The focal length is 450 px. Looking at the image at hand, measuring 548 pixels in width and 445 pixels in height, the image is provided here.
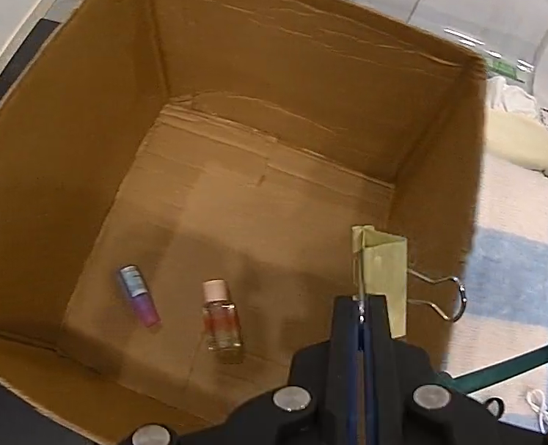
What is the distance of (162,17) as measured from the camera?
35.4 centimetres

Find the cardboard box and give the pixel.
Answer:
(275, 53)

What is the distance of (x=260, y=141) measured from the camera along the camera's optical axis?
0.46m

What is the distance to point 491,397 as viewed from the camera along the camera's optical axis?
1.305ft

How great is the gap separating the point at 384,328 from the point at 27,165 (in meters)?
0.27

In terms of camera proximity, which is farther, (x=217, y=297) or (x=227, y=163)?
(x=227, y=163)

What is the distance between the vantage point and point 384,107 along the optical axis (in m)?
0.36

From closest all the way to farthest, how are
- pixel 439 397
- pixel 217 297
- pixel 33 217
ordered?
pixel 439 397
pixel 33 217
pixel 217 297

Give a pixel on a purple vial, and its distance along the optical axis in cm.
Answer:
(139, 296), 38.7 cm

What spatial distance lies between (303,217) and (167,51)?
0.677ft

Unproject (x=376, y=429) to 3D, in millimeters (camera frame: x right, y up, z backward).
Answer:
(18, -39, -76)

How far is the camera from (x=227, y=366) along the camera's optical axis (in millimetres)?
386

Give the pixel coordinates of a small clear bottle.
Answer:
[221, 322]

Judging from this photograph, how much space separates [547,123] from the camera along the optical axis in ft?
3.96

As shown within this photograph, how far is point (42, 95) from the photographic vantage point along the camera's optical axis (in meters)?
0.26

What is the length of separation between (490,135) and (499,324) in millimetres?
540

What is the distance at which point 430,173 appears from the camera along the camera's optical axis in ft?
1.06

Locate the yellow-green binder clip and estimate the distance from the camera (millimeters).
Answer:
(383, 276), 126 millimeters

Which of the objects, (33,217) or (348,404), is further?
(33,217)

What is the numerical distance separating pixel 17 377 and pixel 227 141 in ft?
1.03

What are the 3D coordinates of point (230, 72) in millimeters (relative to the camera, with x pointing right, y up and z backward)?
(-43, 138, -404)
